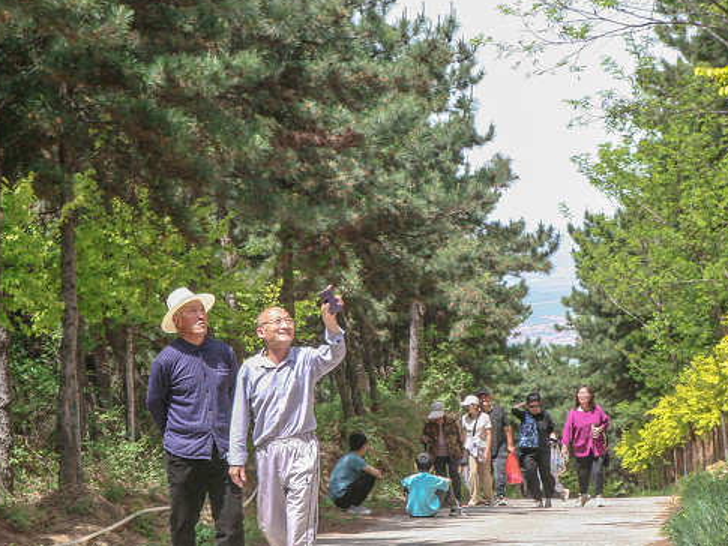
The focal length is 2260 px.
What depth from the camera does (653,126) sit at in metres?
43.5

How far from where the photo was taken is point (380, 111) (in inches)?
1672

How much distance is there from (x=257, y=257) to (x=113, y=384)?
9266 mm

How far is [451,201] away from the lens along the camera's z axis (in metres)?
54.0

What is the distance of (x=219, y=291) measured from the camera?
120 ft

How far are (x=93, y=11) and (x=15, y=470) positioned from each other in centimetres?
1243

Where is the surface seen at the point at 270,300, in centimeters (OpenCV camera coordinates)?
(-215, 64, 5237)

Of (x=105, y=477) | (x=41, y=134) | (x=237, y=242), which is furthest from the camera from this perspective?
(x=237, y=242)

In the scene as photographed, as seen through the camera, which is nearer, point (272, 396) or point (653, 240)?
point (272, 396)

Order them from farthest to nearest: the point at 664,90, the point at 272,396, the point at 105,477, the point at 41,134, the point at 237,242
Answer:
the point at 237,242, the point at 664,90, the point at 105,477, the point at 41,134, the point at 272,396

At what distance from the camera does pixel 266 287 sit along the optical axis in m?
49.2

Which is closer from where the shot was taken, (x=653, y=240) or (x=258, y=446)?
(x=258, y=446)

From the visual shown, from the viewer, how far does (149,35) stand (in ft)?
90.1

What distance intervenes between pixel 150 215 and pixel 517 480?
1020 centimetres

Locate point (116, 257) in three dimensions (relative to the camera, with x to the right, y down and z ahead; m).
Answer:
(-3.75, -0.24, 34.29)

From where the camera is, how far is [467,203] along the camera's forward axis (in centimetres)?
5664

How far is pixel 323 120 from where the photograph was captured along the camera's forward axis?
1366 inches

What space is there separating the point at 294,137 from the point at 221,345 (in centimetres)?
1792

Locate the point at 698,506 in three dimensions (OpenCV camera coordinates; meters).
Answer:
(3.08, 2.15, 20.76)

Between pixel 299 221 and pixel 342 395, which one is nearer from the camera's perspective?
pixel 299 221

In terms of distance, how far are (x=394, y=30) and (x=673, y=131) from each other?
15.7 metres

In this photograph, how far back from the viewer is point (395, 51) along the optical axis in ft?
194

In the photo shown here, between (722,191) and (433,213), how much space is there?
10.7 metres
